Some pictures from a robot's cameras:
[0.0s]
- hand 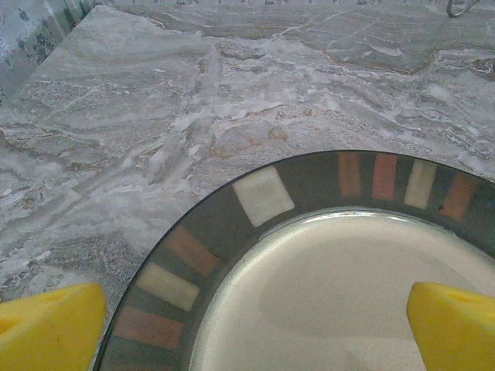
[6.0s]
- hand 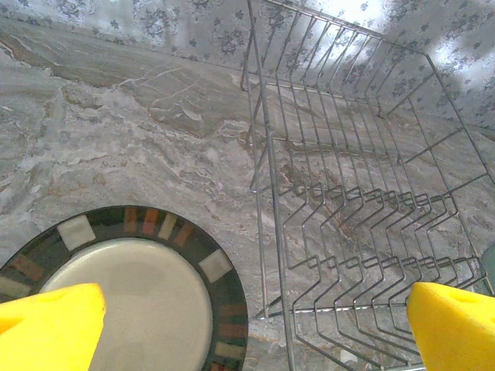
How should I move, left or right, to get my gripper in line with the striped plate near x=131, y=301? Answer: left
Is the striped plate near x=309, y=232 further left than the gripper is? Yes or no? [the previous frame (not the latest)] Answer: no
